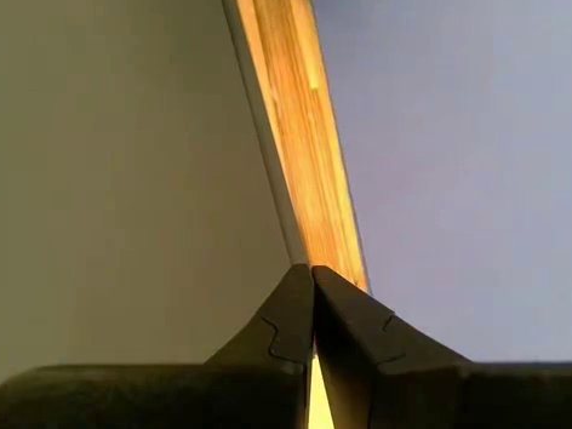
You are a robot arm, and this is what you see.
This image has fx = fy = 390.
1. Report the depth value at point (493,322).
17.6 centimeters
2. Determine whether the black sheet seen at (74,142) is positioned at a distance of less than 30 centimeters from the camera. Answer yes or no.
yes
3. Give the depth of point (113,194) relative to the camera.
18.4 centimeters
